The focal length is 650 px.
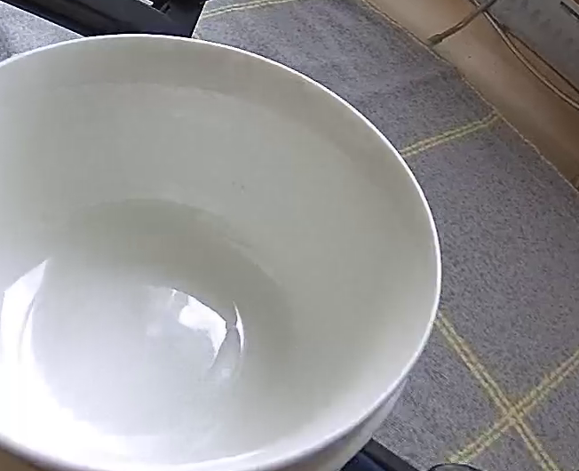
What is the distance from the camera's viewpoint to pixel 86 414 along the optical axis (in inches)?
4.91

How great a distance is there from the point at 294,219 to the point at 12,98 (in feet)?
0.215

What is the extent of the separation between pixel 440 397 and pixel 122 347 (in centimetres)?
18.1

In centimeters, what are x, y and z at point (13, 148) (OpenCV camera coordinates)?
(-5.7, -1.9, 13.0)

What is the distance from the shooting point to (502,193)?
0.374m

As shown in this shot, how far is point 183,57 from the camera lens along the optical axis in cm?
14.1

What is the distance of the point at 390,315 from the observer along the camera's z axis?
119 millimetres

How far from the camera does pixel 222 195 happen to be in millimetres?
151

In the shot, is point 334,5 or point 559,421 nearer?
point 559,421

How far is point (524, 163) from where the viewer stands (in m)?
0.398

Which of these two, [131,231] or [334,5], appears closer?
[131,231]

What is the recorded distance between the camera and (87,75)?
0.137 metres

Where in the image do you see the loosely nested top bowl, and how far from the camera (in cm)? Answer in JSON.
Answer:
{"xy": [148, 252], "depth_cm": 14.9}

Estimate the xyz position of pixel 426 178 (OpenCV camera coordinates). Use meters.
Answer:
(0.077, -0.032, 0.364)

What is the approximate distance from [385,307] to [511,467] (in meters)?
0.186

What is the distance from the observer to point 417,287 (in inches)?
4.56

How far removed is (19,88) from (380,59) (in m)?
0.330
